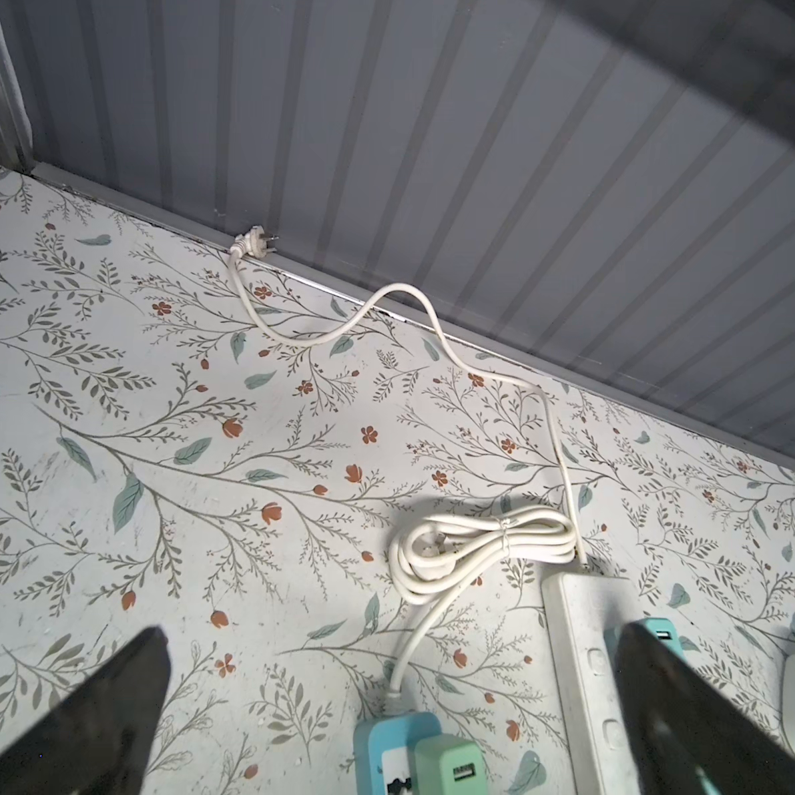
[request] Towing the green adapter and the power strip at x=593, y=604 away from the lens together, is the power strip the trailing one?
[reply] No.
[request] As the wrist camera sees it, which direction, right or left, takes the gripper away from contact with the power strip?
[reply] Left.
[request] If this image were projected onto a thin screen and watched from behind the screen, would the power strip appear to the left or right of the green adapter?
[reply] Left.
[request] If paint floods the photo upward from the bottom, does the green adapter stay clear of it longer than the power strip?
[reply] No.
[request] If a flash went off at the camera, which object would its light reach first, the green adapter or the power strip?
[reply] The green adapter.
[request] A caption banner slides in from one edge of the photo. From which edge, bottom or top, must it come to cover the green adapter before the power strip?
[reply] Bottom.
